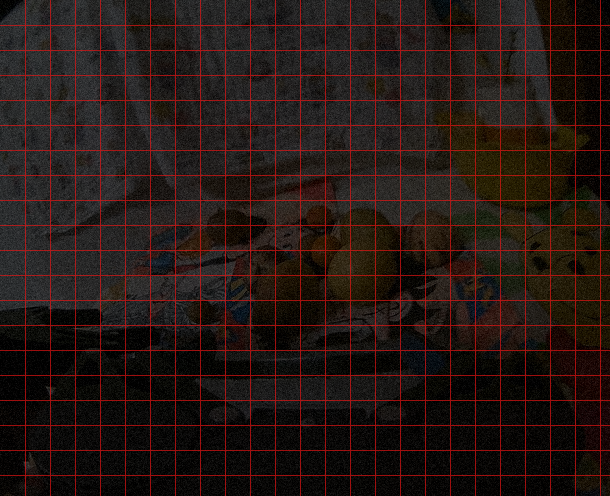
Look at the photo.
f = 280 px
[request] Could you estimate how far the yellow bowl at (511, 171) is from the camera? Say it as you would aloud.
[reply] Two hundred forty-nine millimetres.
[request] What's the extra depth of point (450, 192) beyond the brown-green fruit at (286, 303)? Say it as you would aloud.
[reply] One hundred thirty-seven millimetres.
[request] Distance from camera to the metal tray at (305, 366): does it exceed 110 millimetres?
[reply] Yes.
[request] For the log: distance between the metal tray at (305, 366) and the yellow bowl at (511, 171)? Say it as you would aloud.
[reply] Two hundred ninety-five millimetres.
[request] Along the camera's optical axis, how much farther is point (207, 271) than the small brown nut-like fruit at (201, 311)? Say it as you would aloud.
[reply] Eighty-six millimetres.
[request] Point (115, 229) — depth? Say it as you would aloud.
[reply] Five hundred thirteen millimetres.
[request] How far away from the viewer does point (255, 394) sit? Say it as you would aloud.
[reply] Two hundred four millimetres.
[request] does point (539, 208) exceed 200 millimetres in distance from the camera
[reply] Yes.
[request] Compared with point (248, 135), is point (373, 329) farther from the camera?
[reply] No.
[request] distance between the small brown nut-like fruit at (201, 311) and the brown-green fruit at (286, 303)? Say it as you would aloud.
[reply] One hundred seven millimetres.
